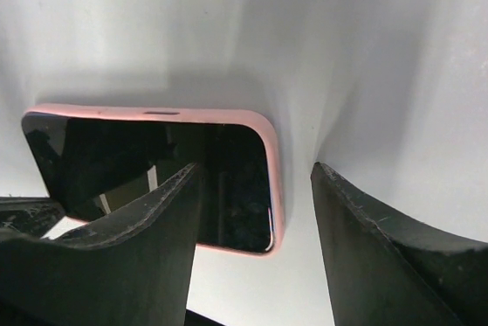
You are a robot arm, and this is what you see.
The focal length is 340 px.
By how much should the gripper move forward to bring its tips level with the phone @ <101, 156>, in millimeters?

~23 millimeters

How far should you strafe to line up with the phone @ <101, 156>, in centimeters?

left by 8.3 centimeters

